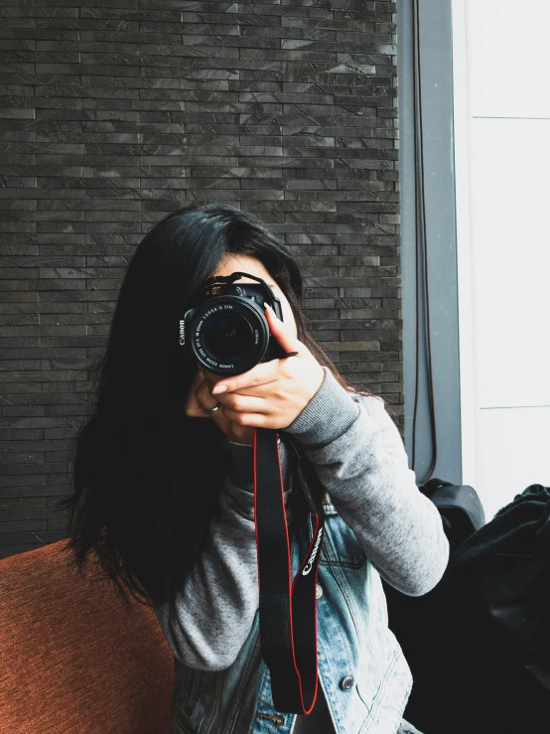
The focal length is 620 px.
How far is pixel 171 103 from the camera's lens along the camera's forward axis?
1.37m

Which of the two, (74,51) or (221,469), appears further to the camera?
(74,51)

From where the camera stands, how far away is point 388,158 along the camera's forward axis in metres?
1.43

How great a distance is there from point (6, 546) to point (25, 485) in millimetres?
142

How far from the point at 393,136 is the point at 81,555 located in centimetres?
115

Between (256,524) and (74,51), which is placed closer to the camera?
(256,524)

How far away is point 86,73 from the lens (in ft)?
4.42

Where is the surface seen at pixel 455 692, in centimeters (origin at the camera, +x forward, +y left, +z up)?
(103, -30, -54)

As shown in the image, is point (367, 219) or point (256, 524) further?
point (367, 219)

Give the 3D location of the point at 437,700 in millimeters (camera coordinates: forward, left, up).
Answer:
(1073, -283, -582)

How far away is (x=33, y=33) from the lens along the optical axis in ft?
4.36

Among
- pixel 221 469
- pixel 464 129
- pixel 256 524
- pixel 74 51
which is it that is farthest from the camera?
pixel 464 129

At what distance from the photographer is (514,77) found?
5.26 ft

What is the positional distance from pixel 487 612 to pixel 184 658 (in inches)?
18.7

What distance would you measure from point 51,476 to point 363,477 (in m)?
1.00

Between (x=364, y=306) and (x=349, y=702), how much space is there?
0.96 m

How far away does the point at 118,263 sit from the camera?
138cm

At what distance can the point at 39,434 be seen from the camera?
53.9 inches

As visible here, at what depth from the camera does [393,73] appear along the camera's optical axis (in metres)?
1.42

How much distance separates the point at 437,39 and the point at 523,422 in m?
1.01

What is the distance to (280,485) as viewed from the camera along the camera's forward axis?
0.60m

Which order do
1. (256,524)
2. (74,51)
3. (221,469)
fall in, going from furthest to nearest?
(74,51) → (221,469) → (256,524)

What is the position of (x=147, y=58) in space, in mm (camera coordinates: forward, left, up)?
(1360, 282, 683)
